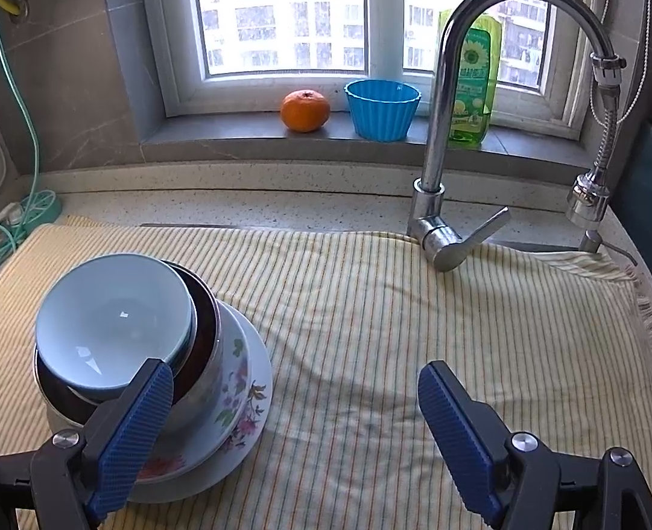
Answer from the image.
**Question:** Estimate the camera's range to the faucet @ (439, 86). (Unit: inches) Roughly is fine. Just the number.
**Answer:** 12

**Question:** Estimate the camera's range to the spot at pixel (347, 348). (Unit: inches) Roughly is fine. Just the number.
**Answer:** 13

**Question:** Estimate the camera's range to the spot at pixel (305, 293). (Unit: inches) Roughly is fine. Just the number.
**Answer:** 15

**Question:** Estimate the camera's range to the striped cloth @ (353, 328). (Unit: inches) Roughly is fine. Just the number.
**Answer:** 14

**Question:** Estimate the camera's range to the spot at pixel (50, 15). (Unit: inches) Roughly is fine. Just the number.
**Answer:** 14

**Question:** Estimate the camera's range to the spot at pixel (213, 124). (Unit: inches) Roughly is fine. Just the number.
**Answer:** 23

